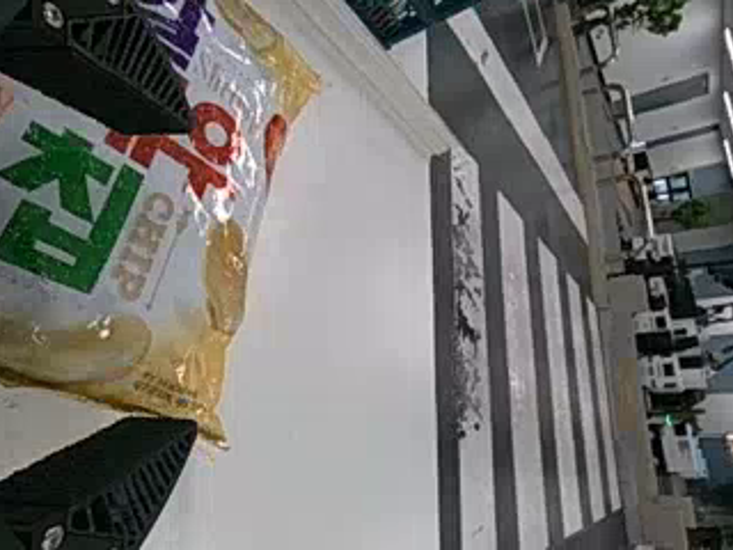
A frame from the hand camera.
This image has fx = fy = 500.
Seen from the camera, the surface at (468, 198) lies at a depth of 287 cm.
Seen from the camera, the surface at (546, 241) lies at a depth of 431 cm.
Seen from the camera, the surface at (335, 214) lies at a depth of 42 cm.
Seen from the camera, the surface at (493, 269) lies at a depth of 303 cm.
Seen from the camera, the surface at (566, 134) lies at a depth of 623 cm.
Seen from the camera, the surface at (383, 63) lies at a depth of 47 cm.
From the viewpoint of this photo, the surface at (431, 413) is 51 cm away.
